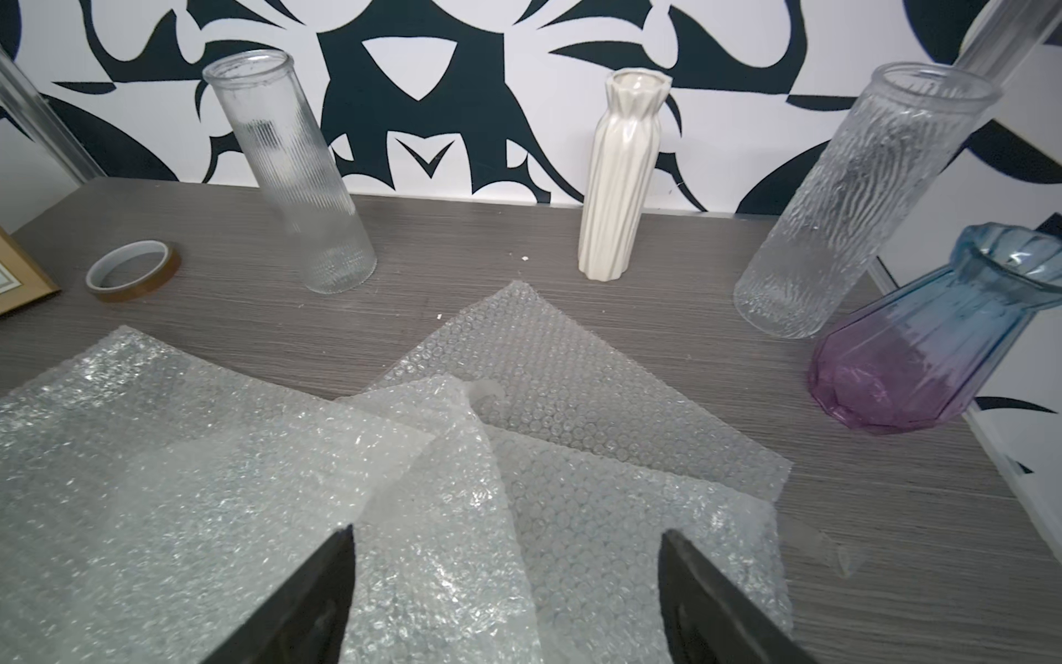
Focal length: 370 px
- Sweeping a vertical line from the image's left edge toward its right, would it reach the cream ribbed vase before the tape roll?
- no
- To put the cream ribbed vase on the opposite side of the tape roll in the camera's view, should it be moved right or left?
- left
- Turn the image a quarter turn anticlockwise: which of the cream ribbed vase or the tape roll is then nearer the right-hand edge?
- the tape roll
